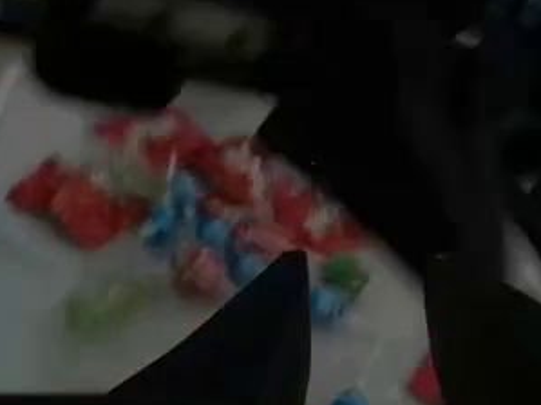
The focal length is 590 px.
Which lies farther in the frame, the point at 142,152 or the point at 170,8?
the point at 142,152

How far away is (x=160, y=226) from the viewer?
38.2 centimetres

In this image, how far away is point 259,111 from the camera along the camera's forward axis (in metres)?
0.579

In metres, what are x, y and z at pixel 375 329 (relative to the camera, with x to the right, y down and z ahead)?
(0.069, 0.083, 0.385)

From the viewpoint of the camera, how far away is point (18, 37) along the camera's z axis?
0.537m

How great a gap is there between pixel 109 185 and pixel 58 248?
0.059 meters

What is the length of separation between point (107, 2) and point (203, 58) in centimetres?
2.9

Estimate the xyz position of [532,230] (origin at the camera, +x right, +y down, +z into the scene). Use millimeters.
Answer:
(246, 26, 535)

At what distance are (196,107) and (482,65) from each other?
1.344ft

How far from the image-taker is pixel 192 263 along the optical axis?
353 mm

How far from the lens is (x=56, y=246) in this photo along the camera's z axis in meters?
0.359

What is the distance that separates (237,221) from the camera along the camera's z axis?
0.413 m

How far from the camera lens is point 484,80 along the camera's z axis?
155mm

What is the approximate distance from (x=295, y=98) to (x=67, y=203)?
25.7 centimetres

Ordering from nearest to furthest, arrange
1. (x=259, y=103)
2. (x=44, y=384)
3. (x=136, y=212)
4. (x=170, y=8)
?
1. (x=170, y=8)
2. (x=44, y=384)
3. (x=136, y=212)
4. (x=259, y=103)

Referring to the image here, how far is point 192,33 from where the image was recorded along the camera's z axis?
0.461 feet

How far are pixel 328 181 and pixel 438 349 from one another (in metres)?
0.071

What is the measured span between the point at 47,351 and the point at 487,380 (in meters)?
0.271

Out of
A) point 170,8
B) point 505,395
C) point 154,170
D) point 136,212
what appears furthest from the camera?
point 154,170

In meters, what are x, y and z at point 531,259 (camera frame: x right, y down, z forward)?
(0.233, 0.051, 0.511)

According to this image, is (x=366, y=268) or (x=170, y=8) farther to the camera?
(x=366, y=268)

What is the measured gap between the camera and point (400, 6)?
0.476 ft
